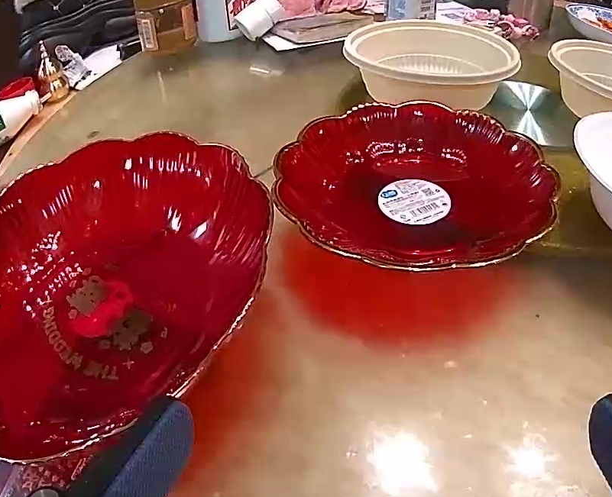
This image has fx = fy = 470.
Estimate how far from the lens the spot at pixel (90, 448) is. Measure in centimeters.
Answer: Approx. 14.0 cm
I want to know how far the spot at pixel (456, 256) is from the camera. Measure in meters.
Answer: Approx. 0.213 m
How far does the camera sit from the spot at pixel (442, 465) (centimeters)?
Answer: Approx. 19.5 cm
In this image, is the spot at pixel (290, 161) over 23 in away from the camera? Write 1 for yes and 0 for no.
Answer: 0
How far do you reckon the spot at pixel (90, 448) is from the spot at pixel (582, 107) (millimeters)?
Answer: Approx. 399 mm
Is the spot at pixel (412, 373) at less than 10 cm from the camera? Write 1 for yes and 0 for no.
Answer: 0
